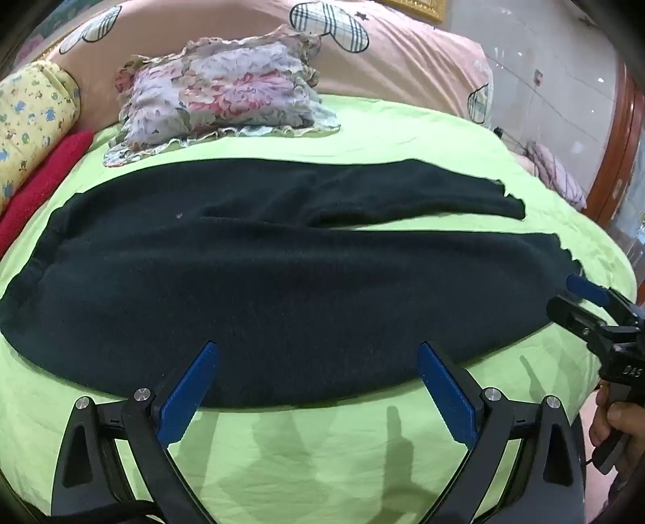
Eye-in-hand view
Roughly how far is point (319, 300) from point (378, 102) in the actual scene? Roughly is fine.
Roughly 582 mm.

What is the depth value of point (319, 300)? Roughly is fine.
Roughly 167 mm.

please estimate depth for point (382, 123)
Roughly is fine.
Roughly 468 mm.

